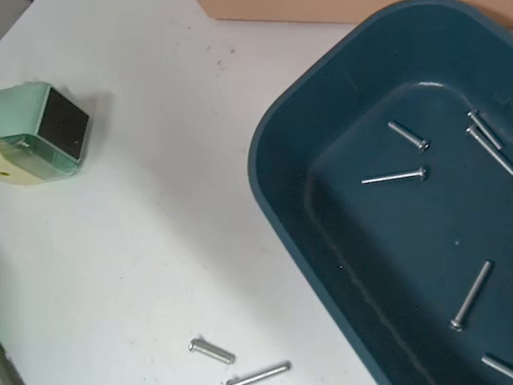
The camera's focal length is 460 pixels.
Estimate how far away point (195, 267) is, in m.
0.346
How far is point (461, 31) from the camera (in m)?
0.278
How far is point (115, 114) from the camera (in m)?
0.426
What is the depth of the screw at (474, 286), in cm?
26.6
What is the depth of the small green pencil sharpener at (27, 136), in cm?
38.6
